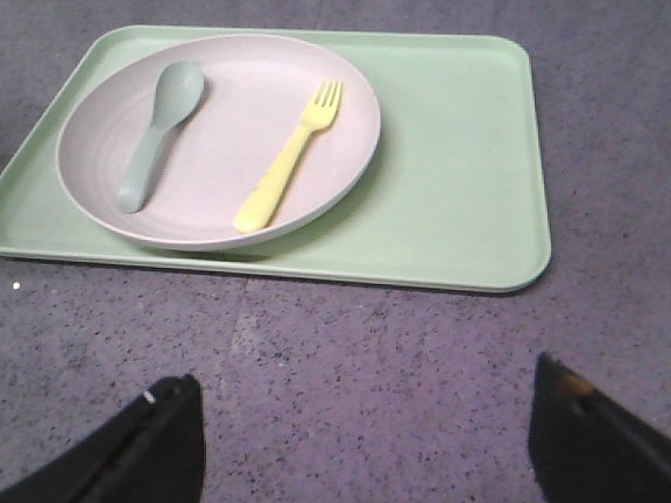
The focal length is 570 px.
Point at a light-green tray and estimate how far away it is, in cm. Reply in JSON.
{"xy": [444, 212], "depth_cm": 38.1}
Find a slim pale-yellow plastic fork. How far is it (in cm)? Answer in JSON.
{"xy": [258, 209], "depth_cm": 37.6}
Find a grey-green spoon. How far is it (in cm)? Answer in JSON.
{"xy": [181, 84], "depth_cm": 45.8}
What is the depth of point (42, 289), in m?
0.36
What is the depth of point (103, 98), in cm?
43.5
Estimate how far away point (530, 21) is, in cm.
51.8
